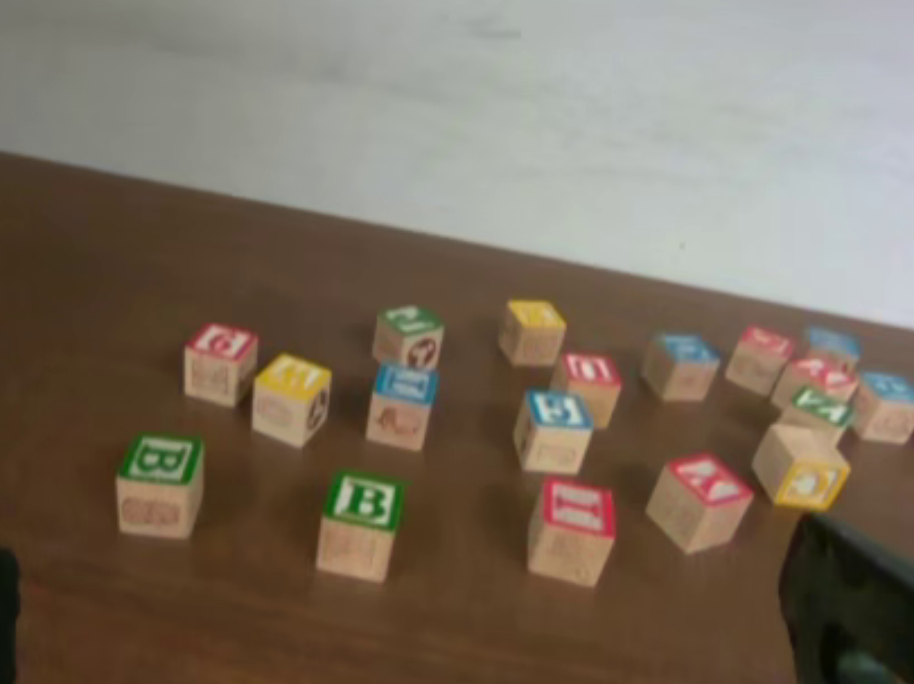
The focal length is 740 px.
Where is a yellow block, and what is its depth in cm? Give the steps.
Pixel: (294, 378)
Edge pixels: (267, 368), (322, 387)
Size in pixels = √((322 − 267)² + (387 − 368)²) = 58 px
Real size ≈ 3.1 cm
Depth = focal length × real size / size in pixels = 740 × 3.1 / 58 = 39.6 cm
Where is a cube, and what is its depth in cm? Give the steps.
Pixel: (700, 497)
Edge pixels: (663, 467), (732, 535)
Size in pixels = √((732 − 663)² + (535 − 467)²) = 97 px
Real size ≈ 4.5 cm
Depth = focal length × real size / size in pixels = 740 × 4.5 / 97 = 34.3 cm
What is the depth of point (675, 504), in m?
0.346
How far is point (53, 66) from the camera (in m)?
0.627
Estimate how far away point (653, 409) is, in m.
0.444
